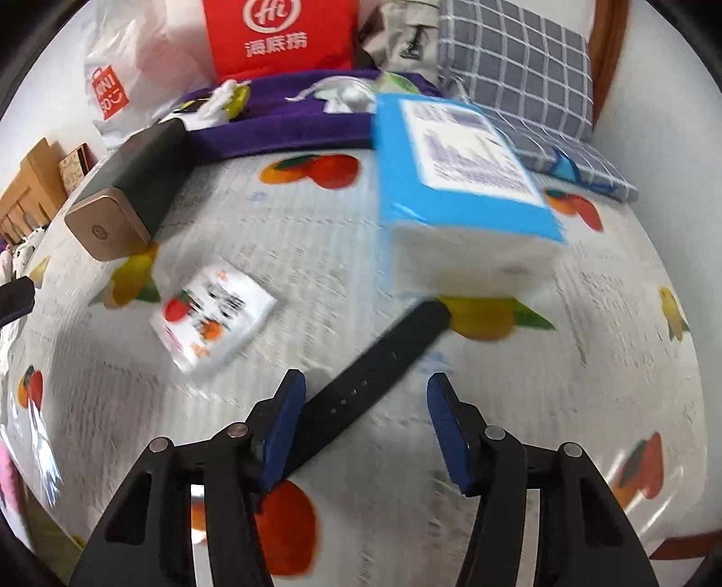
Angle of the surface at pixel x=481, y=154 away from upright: 88°
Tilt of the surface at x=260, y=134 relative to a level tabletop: 82°
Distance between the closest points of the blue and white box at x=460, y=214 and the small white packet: 6 cm
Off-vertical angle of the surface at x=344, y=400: 90°
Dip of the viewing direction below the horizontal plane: 58°
